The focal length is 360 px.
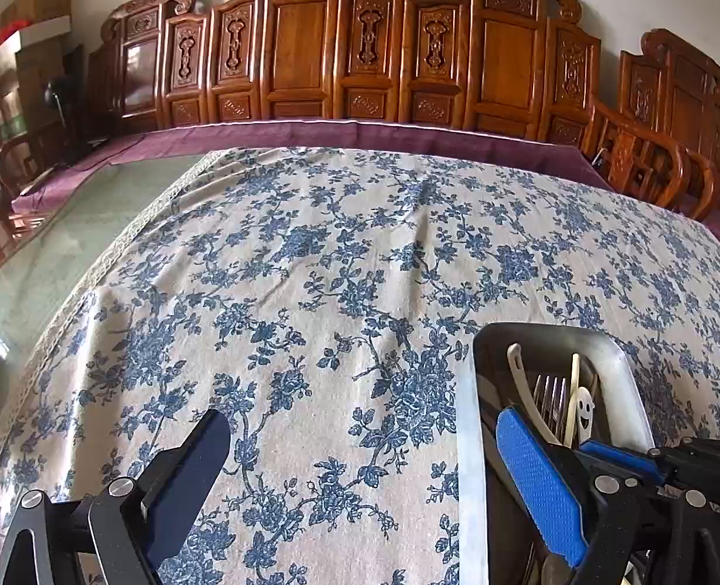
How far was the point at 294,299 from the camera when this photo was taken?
31.7 cm

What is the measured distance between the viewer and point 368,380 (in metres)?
0.254

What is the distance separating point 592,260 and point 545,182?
0.219m

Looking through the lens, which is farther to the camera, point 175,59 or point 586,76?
point 175,59

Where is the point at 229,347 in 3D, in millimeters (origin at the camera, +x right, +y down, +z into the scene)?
(-106, 43, 275)

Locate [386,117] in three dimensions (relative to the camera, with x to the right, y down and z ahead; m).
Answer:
(0.089, -0.600, 1.122)

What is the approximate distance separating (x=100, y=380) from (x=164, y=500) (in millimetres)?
241

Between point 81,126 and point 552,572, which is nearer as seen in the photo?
point 552,572

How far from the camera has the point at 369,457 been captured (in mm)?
211

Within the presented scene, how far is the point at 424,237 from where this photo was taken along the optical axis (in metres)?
0.390

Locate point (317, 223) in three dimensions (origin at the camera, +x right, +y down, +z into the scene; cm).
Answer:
(-4.9, -7.9, 40.9)

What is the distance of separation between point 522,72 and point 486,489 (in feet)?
4.165

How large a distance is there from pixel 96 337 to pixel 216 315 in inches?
4.84

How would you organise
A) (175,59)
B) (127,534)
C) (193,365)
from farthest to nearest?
(175,59)
(193,365)
(127,534)

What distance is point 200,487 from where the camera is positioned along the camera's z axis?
0.283 feet

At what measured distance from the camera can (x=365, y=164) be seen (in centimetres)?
54.1

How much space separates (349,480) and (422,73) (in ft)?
3.938

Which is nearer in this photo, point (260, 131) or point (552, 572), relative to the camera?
point (552, 572)

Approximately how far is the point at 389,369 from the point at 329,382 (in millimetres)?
45

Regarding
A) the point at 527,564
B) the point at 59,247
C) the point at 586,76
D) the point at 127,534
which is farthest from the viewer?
the point at 586,76

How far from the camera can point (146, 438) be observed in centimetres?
21.0

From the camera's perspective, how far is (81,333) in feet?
0.900

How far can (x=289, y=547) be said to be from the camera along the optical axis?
16.6 centimetres
